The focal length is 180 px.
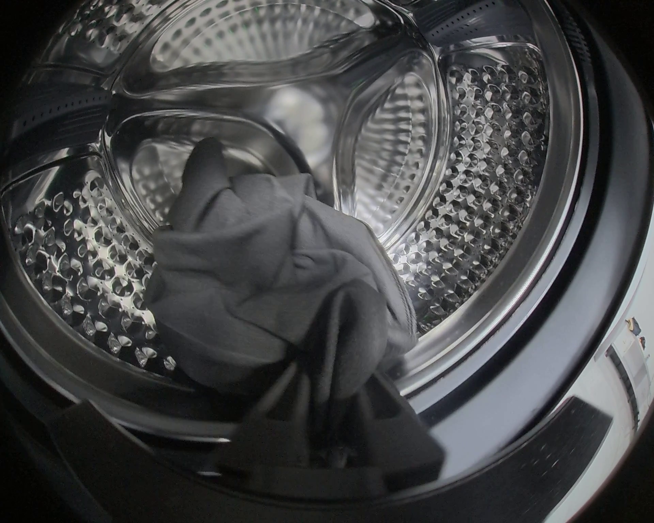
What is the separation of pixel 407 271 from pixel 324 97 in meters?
0.274

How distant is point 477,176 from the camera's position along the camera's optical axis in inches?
8.10

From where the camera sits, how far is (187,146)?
147mm

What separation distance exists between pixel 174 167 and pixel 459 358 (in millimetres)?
322

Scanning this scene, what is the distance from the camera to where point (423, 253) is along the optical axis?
0.272 meters

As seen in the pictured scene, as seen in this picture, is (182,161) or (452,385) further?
(182,161)

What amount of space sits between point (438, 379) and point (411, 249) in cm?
23.7

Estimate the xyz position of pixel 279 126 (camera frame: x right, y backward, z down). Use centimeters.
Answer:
(-4.8, -15.8, -14.3)

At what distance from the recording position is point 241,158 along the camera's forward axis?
168 millimetres

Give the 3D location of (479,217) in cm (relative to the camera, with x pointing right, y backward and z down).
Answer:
(22.8, -20.5, -6.4)

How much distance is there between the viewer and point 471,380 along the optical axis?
3.13 inches

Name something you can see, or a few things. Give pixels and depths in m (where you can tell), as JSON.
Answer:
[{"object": "dark garment", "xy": [273, 272]}, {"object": "steel drum", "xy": [476, 170], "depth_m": 0.205}]

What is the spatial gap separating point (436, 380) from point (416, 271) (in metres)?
0.210

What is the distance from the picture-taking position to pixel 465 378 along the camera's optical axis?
81 millimetres

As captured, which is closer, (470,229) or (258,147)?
(258,147)

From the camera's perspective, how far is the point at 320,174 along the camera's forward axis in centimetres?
19.6

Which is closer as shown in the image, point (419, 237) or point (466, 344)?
point (466, 344)

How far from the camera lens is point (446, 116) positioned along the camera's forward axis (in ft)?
0.674
